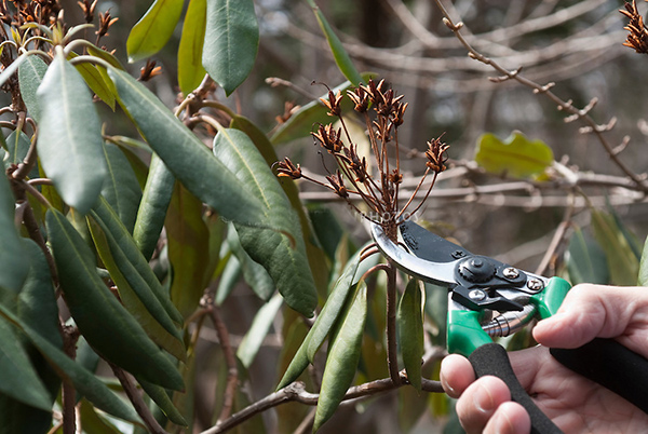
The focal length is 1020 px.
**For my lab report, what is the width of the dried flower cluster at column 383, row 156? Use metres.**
Best guess: 0.080 metres.

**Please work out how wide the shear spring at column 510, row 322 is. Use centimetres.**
About 1.1 centimetres, judging by the image.

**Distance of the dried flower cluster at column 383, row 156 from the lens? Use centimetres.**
It's 51.3 centimetres away.

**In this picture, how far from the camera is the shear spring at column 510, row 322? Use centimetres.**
49.7 centimetres.

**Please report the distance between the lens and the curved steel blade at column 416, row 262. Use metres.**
It's 0.510 metres away.

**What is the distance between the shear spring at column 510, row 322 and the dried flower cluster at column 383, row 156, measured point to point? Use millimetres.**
It's about 103 millimetres.

